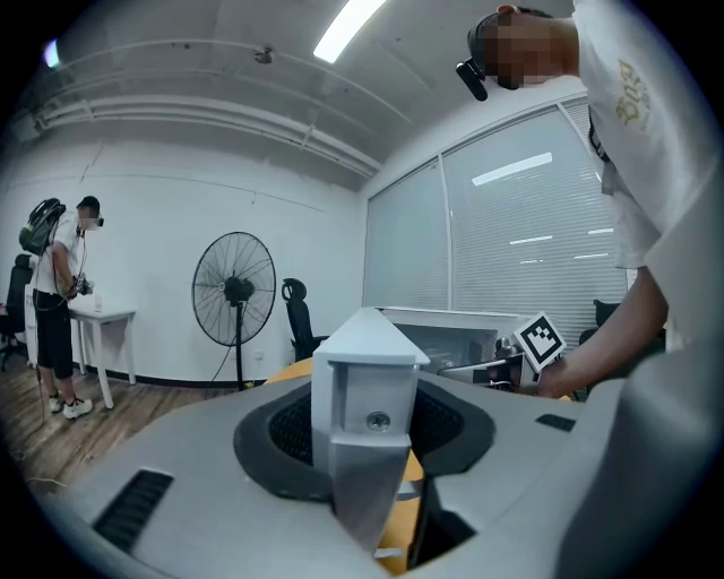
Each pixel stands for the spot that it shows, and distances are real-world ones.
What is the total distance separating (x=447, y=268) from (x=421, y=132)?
5.077 ft

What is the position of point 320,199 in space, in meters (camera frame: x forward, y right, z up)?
(2.003, -0.540, 1.112)

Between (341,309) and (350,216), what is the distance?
123.5 centimetres

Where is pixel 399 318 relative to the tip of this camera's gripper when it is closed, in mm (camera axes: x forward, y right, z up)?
(279, 77, -20)

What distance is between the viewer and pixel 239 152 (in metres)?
1.441

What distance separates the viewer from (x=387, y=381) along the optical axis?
0.069 metres

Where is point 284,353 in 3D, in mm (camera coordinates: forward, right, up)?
(1667, -841, -713)

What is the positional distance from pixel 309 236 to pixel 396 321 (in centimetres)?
178.2

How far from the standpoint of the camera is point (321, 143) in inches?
61.38

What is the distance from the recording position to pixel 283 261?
1.718 m

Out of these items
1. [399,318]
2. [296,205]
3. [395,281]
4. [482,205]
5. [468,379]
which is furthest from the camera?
[296,205]

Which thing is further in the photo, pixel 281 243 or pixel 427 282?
pixel 281 243

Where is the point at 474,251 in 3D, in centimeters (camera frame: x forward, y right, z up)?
(101.2, 74.2, 23.6)

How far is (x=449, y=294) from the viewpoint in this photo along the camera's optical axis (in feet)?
3.672

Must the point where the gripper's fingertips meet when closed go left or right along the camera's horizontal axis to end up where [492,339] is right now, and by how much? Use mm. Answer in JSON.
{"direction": "right", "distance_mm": 292}

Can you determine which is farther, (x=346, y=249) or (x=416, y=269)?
(x=346, y=249)

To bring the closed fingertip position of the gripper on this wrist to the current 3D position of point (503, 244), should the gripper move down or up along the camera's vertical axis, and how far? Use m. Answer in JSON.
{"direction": "up", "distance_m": 0.311}

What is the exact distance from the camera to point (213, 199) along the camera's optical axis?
4.348ft

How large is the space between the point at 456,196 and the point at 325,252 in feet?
4.808

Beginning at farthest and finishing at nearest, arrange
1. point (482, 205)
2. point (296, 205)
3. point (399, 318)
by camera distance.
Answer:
1. point (296, 205)
2. point (482, 205)
3. point (399, 318)

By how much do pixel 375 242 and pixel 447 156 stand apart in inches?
44.31

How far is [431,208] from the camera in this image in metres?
1.310

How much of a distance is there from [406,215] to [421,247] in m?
0.397

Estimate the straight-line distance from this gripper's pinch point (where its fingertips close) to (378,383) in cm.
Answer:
4.2

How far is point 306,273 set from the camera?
1.832 metres

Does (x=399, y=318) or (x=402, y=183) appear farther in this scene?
(x=402, y=183)

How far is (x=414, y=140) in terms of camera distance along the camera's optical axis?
1489 mm
